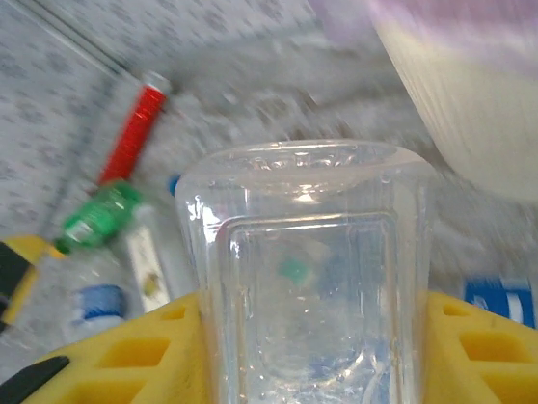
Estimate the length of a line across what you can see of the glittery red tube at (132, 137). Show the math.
Physical size ≈ 3.7 cm
Edge pixels: (122, 133), (143, 143)
Size in pixels = sqrt((143 - 122)^2 + (143 - 133)^2) = 23 px
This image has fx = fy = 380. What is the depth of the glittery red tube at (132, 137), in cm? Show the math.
Distance from the camera = focal length * physical size / size in pixels = 380 * 3.7 / 23 = 61.1 cm
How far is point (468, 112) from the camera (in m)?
0.232
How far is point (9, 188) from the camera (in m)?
0.663
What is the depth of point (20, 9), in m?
0.674
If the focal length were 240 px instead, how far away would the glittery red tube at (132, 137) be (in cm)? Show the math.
Distance from the camera = focal length * physical size / size in pixels = 240 * 3.7 / 23 = 38.6 cm
